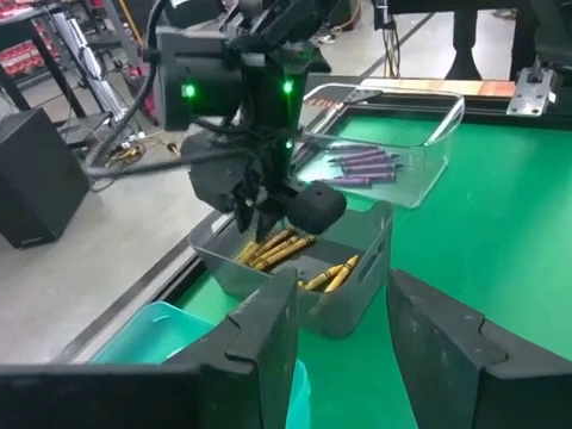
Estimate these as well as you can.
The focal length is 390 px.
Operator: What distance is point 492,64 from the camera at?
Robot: I'd say 8.7 feet.
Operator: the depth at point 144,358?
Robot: Depth: 1.3 feet.
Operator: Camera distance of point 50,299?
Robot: Roughly 6.3 feet.
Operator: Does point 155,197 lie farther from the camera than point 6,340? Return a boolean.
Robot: True
